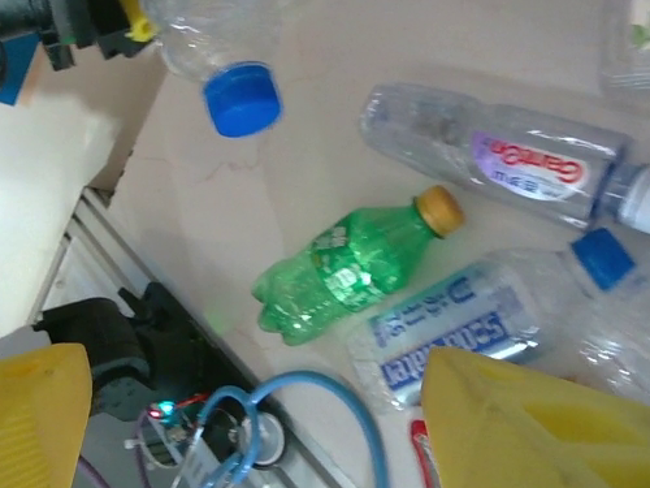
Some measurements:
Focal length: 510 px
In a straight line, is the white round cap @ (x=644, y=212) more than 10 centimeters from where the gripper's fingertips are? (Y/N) Y
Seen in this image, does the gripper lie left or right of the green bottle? left
